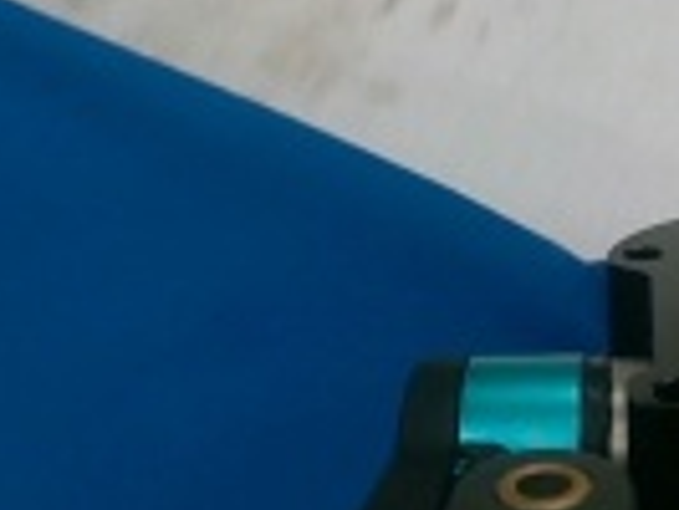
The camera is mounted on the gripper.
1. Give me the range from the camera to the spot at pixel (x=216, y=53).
20.0 cm, roughly.
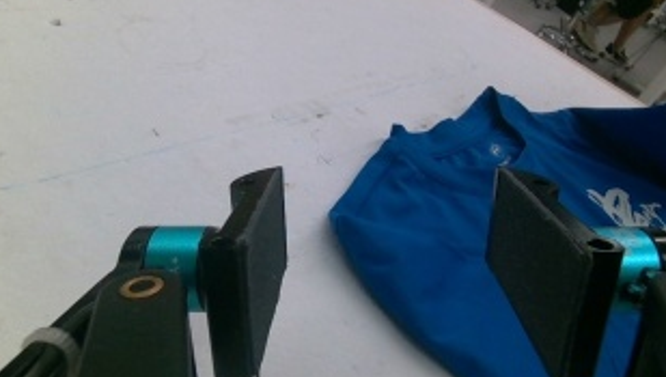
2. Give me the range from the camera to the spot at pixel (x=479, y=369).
16.8 cm, roughly.
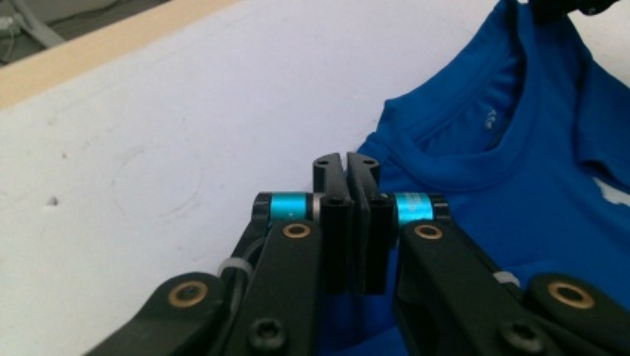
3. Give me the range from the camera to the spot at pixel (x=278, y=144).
20.3 cm, roughly.
